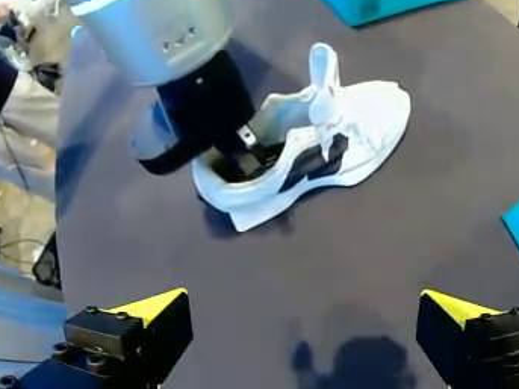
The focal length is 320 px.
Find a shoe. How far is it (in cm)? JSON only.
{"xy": [330, 132], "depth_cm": 34.4}
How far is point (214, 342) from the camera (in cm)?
34.3
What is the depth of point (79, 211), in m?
0.447
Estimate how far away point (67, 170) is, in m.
0.490
